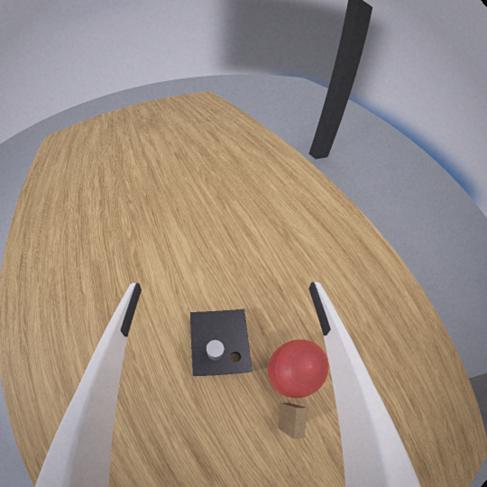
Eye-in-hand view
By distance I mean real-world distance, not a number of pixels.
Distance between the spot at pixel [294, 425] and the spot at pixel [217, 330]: 14 centimetres
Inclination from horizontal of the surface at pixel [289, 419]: 90°
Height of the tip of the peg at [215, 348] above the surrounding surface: 4 centimetres
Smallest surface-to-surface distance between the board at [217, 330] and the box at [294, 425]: 5 centimetres
